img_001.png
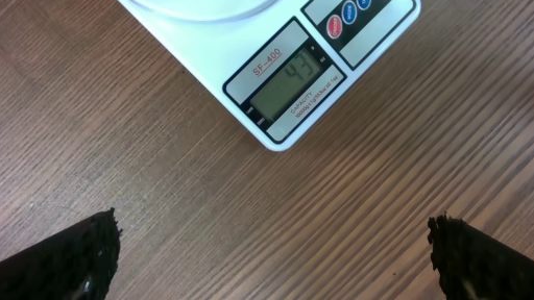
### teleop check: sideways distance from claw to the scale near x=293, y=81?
Just about 0.7 cm right.

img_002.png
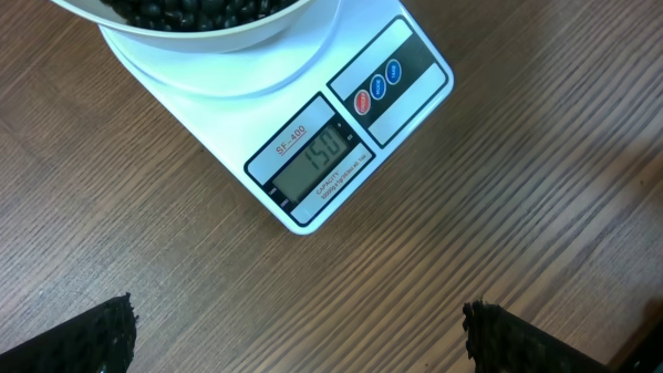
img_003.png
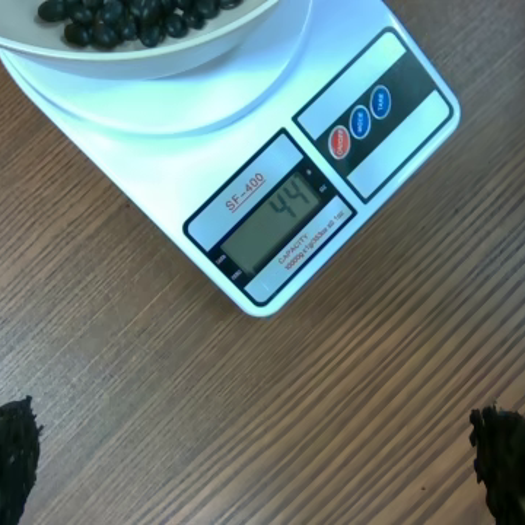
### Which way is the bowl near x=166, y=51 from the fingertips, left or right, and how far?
2.8 cm left, roughly.

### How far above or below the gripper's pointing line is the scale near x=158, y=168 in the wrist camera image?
Just 1.7 cm up.

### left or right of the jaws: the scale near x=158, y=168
From what I can see, left.

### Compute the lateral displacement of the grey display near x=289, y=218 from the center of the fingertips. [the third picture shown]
For the grey display near x=289, y=218: 1.1 cm right.

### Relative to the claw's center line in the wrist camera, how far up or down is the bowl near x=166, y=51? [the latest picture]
Just 6.7 cm up.

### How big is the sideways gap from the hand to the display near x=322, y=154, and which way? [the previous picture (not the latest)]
For the display near x=322, y=154: 0.8 cm right.

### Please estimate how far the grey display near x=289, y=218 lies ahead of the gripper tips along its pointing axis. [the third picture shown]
14.3 cm along the approach axis.

